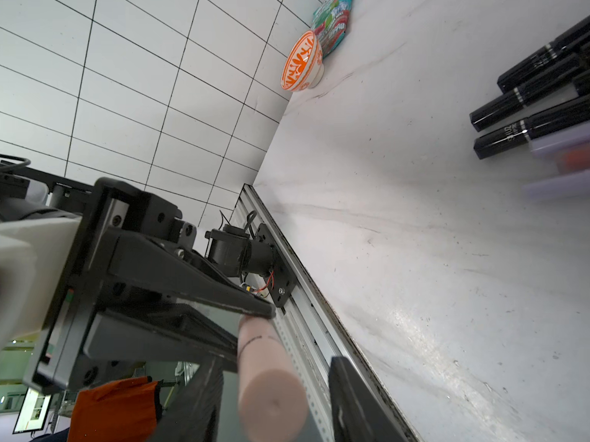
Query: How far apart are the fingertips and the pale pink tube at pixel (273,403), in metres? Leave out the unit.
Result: 0.031
